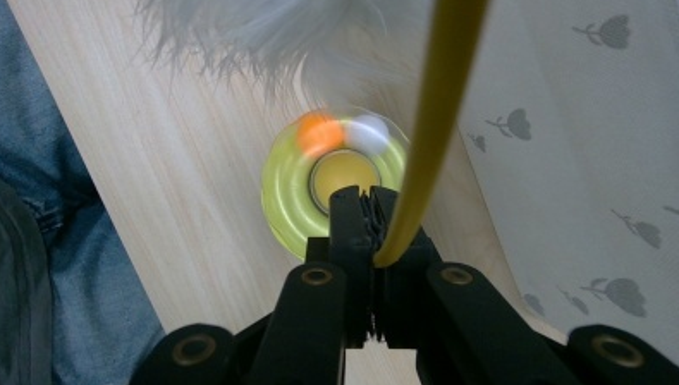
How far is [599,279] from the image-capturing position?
0.193 metres

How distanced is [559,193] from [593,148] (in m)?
0.039

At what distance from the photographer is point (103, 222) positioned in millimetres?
331

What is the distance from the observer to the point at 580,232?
0.635ft

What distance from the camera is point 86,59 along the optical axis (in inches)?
10.34

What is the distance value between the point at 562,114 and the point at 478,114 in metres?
0.071

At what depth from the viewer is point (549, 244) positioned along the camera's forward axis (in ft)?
0.738

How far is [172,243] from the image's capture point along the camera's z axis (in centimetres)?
27.4

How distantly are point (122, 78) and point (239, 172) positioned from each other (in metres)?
0.108

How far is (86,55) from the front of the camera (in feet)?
0.861

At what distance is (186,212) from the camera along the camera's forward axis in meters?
0.274

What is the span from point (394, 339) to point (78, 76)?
0.961ft

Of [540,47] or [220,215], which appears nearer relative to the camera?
[540,47]

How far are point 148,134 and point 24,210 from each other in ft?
0.380

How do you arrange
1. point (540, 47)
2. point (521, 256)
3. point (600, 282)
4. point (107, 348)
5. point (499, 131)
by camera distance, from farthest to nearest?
point (107, 348)
point (521, 256)
point (499, 131)
point (600, 282)
point (540, 47)

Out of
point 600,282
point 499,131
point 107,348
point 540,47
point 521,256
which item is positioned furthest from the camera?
point 107,348

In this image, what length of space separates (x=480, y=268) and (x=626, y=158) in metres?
0.163

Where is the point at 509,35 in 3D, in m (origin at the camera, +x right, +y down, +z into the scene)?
(0.083, -0.077, 0.184)

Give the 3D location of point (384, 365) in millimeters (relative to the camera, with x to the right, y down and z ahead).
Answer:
(35, 135, 292)

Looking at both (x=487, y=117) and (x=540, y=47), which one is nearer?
(x=540, y=47)

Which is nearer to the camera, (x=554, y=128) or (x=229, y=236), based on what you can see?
(x=554, y=128)

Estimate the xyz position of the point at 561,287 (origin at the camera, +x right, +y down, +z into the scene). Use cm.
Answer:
(13.6, 5.9, 23.0)

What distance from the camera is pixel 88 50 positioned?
0.263 metres
